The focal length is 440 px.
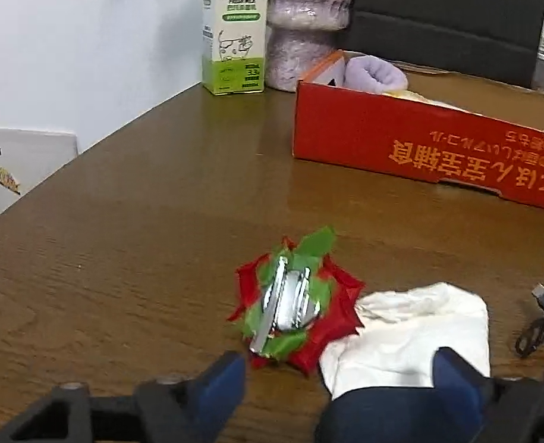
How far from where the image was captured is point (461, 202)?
1.147ft

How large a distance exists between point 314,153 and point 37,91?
0.780 metres

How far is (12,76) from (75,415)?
41.07 inches

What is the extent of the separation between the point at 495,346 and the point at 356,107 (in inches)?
8.95

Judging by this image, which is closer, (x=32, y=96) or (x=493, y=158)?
(x=493, y=158)

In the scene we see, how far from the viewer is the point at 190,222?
0.999 feet

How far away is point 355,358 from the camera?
0.187m

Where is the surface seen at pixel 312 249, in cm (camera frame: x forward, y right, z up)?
(19.9, 1.8, -1.3)

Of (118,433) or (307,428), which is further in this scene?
(307,428)

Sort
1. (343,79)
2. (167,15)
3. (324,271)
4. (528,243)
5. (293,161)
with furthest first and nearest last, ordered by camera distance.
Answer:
(167,15)
(343,79)
(293,161)
(528,243)
(324,271)

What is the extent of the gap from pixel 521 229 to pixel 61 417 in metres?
0.340

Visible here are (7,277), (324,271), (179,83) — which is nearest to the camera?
(324,271)

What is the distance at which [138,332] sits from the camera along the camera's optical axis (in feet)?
0.700

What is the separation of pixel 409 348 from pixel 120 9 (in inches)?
31.32

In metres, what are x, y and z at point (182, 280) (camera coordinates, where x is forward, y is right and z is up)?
(0.250, -0.052, -0.033)

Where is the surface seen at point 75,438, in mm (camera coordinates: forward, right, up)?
(75, -41, -42)

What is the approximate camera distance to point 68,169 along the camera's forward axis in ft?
1.242

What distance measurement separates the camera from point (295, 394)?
0.601ft

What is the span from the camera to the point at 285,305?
18.8 cm

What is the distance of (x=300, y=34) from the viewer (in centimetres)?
57.4

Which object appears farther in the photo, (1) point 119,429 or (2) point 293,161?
(2) point 293,161

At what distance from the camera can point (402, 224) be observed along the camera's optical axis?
31.2cm

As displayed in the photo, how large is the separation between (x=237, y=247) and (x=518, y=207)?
0.250 m
